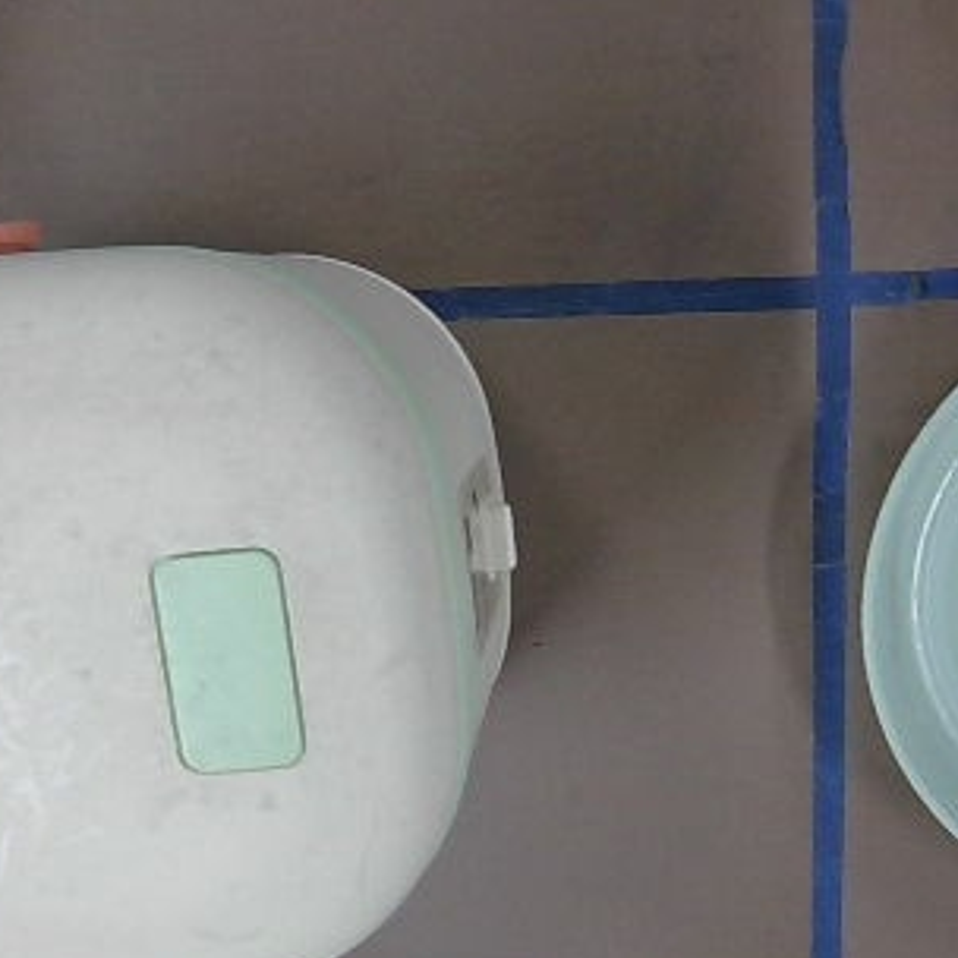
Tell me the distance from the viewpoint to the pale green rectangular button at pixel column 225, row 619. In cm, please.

28.6

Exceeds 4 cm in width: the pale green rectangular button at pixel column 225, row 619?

no

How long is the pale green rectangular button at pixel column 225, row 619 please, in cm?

4.4

